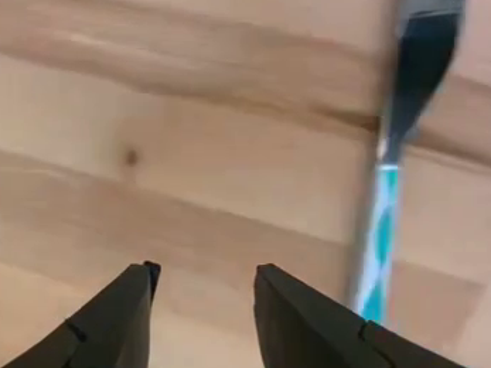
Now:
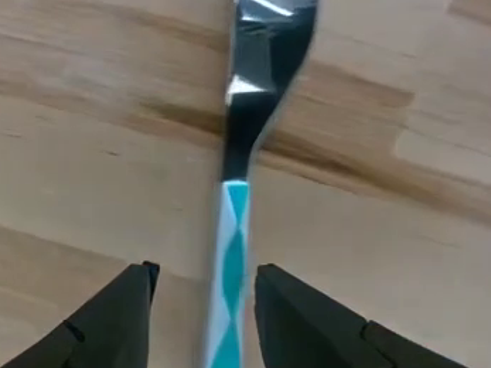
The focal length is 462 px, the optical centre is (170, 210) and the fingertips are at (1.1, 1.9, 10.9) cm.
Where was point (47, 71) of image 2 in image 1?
[243, 85]
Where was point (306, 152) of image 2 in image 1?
[445, 144]
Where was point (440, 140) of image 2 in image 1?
out of view
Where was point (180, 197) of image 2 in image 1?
[342, 178]
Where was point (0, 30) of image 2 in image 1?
[211, 56]
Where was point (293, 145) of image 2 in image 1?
[435, 139]
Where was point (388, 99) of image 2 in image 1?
out of view
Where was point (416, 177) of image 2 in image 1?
out of view
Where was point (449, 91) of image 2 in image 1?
out of view
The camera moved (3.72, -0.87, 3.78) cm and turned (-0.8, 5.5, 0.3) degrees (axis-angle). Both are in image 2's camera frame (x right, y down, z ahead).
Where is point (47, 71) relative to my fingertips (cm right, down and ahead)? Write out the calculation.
Same point in image 1: (243, 85)
Lens distortion: small
With the camera's turn undone = (243, 85) rotated by (0.8, -5.5, -0.3) degrees = (198, 79)
Disparity in x = 198 - 47 = 151 px
Pixels from centre = 198 - 170 = 28 px
Depth = (focal length * move right - pixels from centre * move ahead) / disparity = (462 * 3.72 - 28 * 3.78) / 151 = (1718.64 - 105.84) / 151 = 1612.8 / 151 = 10.7 cm
Right of the camera = (x - centre x) * depth / focal length = (47 - 170) * 10.7 / 462 = -2.8 cm
Down from the camera = (y - centre y) * depth / focal length = (71 - 210) * 10.7 / 462 = -3.2 cm
Offset = (right, down, depth) - fingertips = (-2.8, -3.2, 10.7) - (1.1, 1.9, 10.9) = (-3.9, -5.1, -0.2) cm
Is that point where the fingertips would close? no
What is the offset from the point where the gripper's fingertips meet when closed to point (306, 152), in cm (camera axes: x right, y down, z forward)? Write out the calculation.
Same point in image 1: (445, 144)
Lens distortion: small
With the camera's turn undone = (445, 144) rotated by (0.8, -5.5, -0.3) degrees = (388, 140)
Disparity in x = 388 - 306 = 82 px
Pixels from centre = 388 - 170 = 218 px
Depth = (focal length * move right - pixels from centre * move ahead) / disparity = (462 * 3.72 - 218 * 3.78) / 82 = (1718.64 - 824.04) / 82 = 894.6 / 82 = 10.9 cm
Right of the camera = (x - centre x) * depth / focal length = (306 - 170) * 10.9 / 462 = 3.2 cm
Down from the camera = (y - centre y) * depth / focal length = (152 - 210) * 10.9 / 462 = -1.4 cm
Offset = (right, down, depth) - fingertips = (3.2, -1.4, 10.9) - (1.1, 1.9, 10.9) = (2.1, -3.3, 0.0) cm
Is that point where the fingertips would close? no
